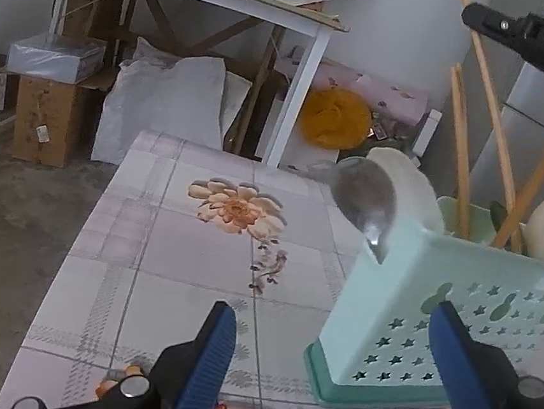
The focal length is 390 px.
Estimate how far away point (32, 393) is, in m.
0.148
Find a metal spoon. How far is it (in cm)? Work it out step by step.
Position in the image: (360, 185)
Edge pixels: (348, 220), (394, 186)
Apparent size = √((394 − 348)² + (220 − 186)²) = 57 px
True size ≈ 3.2 cm
Depth = focal length × true size ÷ apparent size = 390 × 3.2 ÷ 57 = 21.9 cm
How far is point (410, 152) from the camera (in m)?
2.058
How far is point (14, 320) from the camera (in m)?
0.600
